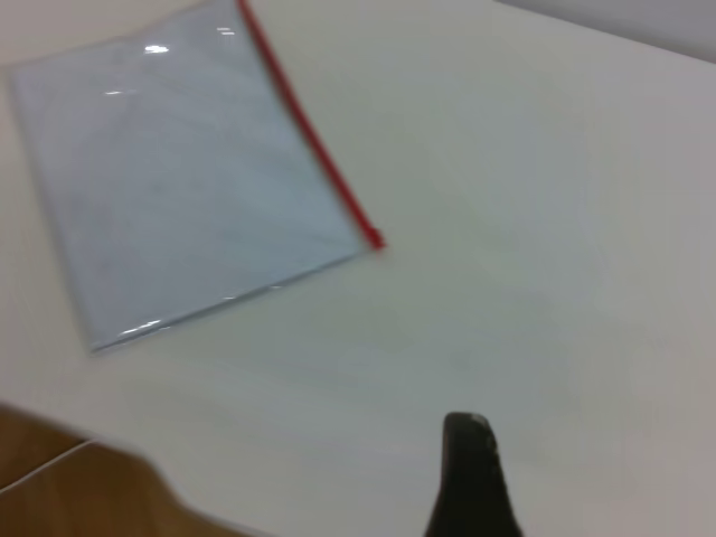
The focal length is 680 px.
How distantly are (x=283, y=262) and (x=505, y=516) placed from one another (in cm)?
46.9

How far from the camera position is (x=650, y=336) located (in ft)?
1.798

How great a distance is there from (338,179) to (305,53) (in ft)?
0.542

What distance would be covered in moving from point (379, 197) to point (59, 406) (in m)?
0.302

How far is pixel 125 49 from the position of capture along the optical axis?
66.1cm

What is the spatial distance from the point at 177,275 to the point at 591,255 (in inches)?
13.60

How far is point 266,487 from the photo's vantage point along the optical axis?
0.456m

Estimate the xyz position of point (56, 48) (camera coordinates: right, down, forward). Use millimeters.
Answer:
(-281, -215, 655)

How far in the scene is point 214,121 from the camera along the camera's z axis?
624 millimetres

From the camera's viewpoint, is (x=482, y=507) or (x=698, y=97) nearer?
(x=482, y=507)

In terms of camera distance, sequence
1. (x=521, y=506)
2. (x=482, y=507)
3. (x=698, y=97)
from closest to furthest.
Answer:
1. (x=482, y=507)
2. (x=521, y=506)
3. (x=698, y=97)

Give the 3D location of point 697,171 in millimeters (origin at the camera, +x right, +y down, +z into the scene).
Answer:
(327, -97, 649)

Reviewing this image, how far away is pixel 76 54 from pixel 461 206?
391 millimetres

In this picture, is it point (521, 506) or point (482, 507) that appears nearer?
point (482, 507)

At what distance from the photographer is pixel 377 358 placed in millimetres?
514

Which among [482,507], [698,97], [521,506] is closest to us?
[482,507]

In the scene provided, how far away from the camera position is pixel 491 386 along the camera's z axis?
0.511m

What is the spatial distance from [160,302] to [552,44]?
0.491 m

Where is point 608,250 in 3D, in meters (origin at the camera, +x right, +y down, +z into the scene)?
(0.220, -0.021, 0.589)

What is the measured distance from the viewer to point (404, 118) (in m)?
0.650

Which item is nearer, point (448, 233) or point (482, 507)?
point (482, 507)

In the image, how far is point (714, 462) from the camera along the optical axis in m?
0.496

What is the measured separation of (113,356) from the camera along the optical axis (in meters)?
0.495
